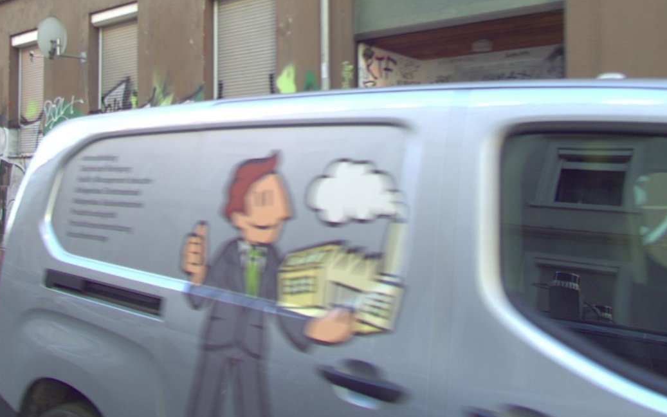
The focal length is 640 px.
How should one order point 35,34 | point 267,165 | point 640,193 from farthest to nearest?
1. point 35,34
2. point 267,165
3. point 640,193

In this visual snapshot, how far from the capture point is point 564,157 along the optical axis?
1.45 metres

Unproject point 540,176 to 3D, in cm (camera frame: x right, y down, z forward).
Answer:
(44, -7, 148)

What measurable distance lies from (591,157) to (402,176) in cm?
46

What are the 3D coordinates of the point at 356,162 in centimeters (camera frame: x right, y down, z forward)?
(6, -13, 184)

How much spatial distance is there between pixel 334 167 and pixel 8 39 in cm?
1075

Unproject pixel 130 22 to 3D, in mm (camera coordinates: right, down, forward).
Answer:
(-2905, -2600, 8767)

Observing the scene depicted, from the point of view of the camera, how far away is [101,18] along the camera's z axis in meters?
8.94

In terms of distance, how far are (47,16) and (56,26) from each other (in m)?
0.20

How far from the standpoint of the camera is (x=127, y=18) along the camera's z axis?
8.76 metres

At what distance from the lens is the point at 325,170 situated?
1.89 meters

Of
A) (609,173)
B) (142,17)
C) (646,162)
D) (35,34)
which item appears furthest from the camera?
(35,34)

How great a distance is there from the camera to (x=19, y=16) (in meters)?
10.2

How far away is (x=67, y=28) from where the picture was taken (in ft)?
30.7

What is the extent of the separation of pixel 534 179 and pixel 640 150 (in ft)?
0.67

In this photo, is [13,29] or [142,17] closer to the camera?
[142,17]

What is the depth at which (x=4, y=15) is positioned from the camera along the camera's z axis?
10.5 meters

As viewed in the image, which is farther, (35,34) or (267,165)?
(35,34)

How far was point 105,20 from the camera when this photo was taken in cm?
890

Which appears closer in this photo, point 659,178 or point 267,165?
point 659,178

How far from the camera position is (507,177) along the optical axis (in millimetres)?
1463

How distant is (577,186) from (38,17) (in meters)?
10.4

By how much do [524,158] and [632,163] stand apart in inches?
9.5
